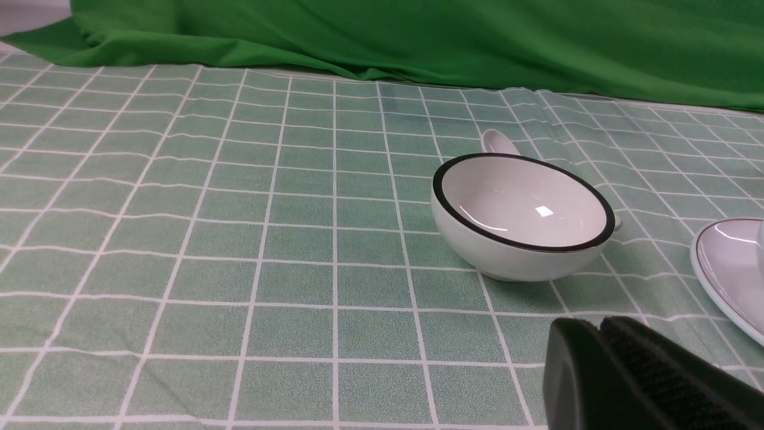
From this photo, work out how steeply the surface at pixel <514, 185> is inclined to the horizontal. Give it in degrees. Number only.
46
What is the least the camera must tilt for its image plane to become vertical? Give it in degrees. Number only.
34
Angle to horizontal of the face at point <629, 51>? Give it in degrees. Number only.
86
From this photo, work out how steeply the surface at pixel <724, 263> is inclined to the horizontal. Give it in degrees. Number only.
15
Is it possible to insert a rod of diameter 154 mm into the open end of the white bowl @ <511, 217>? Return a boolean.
false
